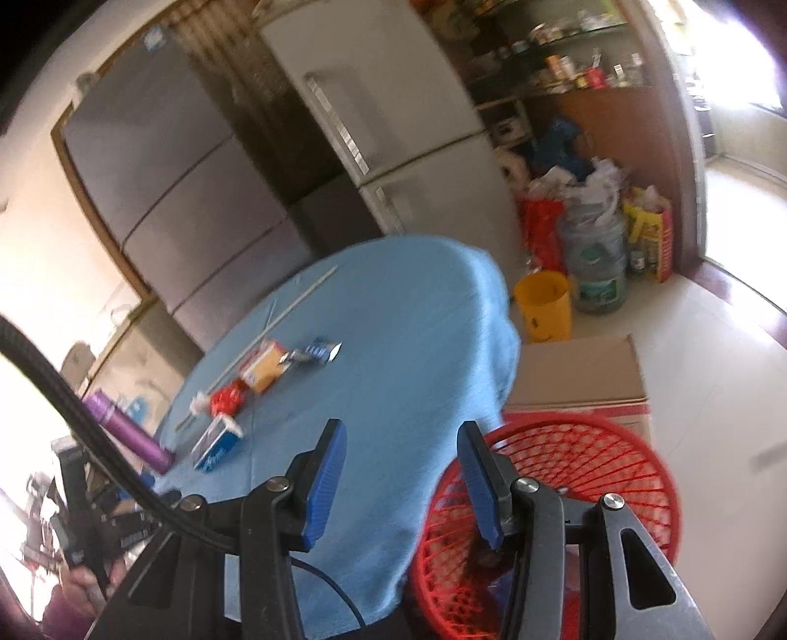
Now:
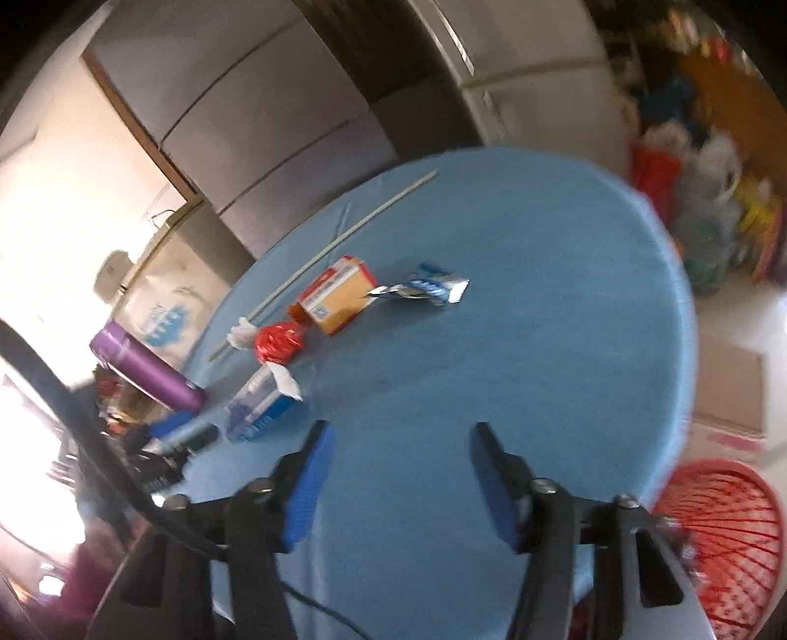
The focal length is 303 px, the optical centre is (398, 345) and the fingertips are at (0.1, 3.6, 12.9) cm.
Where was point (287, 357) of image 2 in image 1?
[232, 410]
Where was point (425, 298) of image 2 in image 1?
[313, 360]
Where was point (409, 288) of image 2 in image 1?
[302, 353]
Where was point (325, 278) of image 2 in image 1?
[254, 355]
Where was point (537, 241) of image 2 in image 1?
[390, 308]
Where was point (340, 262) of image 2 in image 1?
[264, 343]
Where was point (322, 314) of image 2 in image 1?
[253, 379]
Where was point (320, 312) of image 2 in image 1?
[252, 377]
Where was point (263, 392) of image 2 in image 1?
[217, 431]
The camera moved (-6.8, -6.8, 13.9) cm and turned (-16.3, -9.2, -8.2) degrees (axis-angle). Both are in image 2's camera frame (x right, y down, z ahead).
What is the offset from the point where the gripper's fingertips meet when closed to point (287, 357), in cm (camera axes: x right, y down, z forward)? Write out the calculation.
In image 1: (232, 410)
Lens distortion: too large to triangulate
Depth ~ 32.6 cm
Right of the camera ~ -12.6 cm
Down from the camera ~ 1.3 cm
Offset = (right, down, depth) - fingertips = (-12.6, 1.3, 32.6) - (0.1, 3.6, 12.9) = (-12.7, -2.3, 19.7) cm
If I closed now, would that point be between the fingertips? no
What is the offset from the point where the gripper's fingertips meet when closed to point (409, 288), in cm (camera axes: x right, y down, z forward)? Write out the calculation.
In image 1: (302, 353)
Lens distortion: small
Without the rotation = (302, 353) rotated by (16.3, 9.2, 8.2) degrees = (357, 256)
Shift in x = 357 - 409 = -52 px
Pixels from centre = 357 - 398 = -41 px
Depth = (focal length * move right - pixels from centre * move ahead) / shift = (303 * (-6.8) - (-41) * 13.9) / (-52) = (-2060.4 - (-569.9)) / (-52) = -1490.5 / (-52) = 28.7 cm
Right of the camera = (x - centre x) * depth / focal length = (409 - 398) * 28.7 / 303 = 1.0 cm
Down from the camera = (y - centre y) * depth / focal length = (288 - 345) * 28.7 / 303 = -5.4 cm
Offset = (right, down, depth) - fingertips = (1.0, -5.4, 28.7) - (0.1, 3.6, 12.9) = (0.9, -9.0, 15.8) cm
If I closed now, would that point be between the fingertips? no
